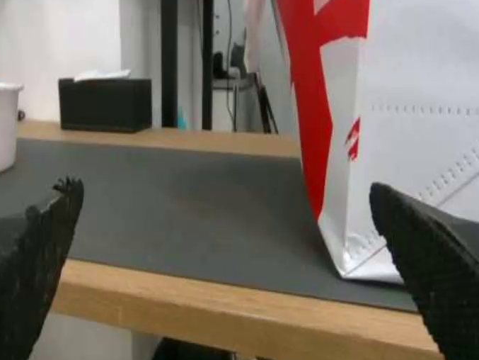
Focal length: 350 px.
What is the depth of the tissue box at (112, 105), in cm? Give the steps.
Physical size: about 22.5 cm
Opposite edges: (59, 105), (151, 105)
Size in pixels = 151 - 59 = 92 px
Depth = focal length * physical size / size in pixels = 350 * 22.5 / 92 = 85.6 cm
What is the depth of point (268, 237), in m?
0.341
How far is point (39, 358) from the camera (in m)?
1.225
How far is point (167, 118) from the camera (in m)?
1.083
